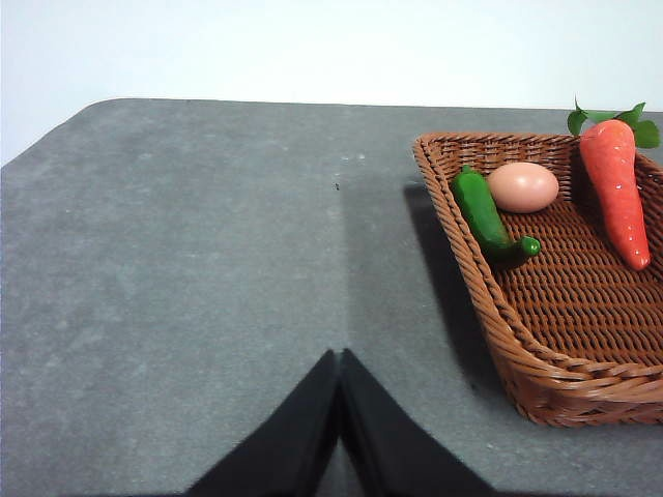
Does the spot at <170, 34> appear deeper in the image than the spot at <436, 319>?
yep
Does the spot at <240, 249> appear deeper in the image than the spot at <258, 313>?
yep
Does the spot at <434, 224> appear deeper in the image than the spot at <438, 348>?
yep
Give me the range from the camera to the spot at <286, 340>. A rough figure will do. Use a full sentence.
The spot at <286, 340> is at a depth of 12 inches.
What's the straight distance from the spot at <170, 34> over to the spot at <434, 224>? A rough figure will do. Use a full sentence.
The spot at <170, 34> and the spot at <434, 224> sit about 19 inches from each other.
